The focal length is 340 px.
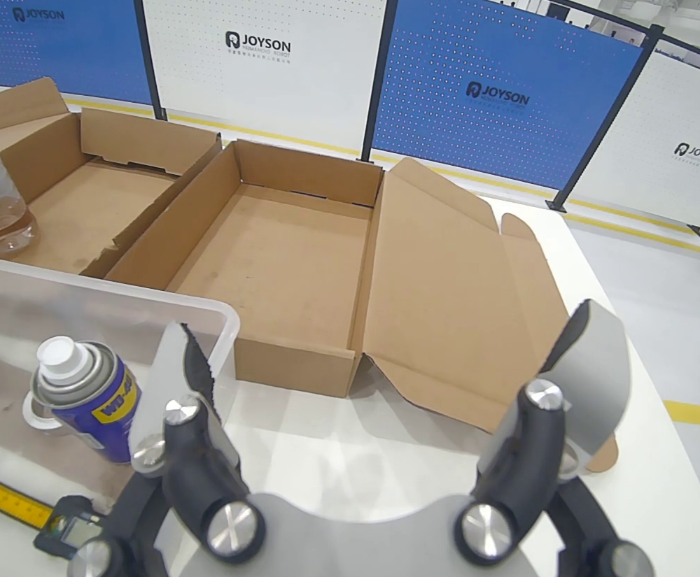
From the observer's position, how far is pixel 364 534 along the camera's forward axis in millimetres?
55

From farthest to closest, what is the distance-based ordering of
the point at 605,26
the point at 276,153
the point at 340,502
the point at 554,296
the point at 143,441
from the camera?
the point at 605,26, the point at 276,153, the point at 554,296, the point at 340,502, the point at 143,441

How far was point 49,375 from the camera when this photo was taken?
0.549 feet

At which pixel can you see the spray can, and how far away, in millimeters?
(94, 398), 177 millimeters

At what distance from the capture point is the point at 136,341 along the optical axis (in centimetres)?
26.6

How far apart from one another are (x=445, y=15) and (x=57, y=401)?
2374 millimetres

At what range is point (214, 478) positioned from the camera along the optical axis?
0.221 ft

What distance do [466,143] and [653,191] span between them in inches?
54.90

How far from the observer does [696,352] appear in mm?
1483

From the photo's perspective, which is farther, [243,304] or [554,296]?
[554,296]

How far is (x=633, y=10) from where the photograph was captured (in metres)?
2.235

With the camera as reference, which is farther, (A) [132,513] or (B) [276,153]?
(B) [276,153]

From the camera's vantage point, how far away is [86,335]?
27.2 centimetres

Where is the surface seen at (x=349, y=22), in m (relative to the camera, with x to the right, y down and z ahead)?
(-0.001, -1.520, 1.921)

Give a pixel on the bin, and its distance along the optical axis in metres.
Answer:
(94, 294), 0.231 metres

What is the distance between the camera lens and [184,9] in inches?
77.96

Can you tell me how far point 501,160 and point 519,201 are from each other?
31.0 cm

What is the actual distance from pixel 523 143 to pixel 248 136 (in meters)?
1.888

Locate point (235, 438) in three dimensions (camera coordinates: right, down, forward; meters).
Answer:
(-0.090, 0.118, 0.259)
